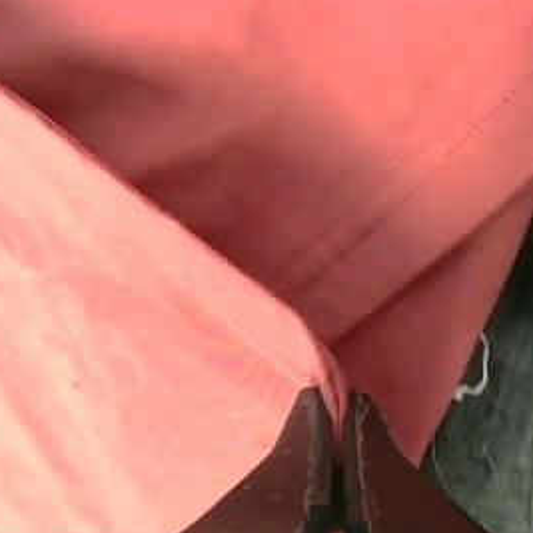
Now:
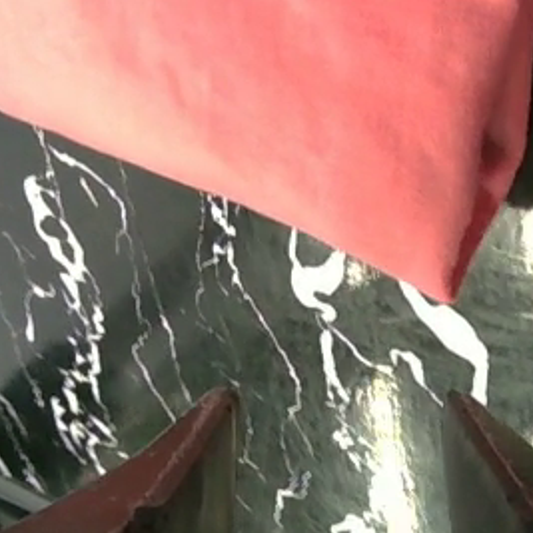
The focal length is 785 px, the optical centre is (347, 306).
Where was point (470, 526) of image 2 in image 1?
on the gripper
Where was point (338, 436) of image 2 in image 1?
out of view
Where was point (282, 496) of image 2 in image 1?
out of view
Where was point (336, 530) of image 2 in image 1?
out of view
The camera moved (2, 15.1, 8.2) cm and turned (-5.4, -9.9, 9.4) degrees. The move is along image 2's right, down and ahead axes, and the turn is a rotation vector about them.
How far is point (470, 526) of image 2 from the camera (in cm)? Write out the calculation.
Match in image 1: it moves with the camera, so can't triangulate
Estimated depth ≈ 12.1 cm
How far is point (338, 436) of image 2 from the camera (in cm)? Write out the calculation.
Match in image 1: out of view, so can't triangulate
Estimated depth ≈ 26.3 cm
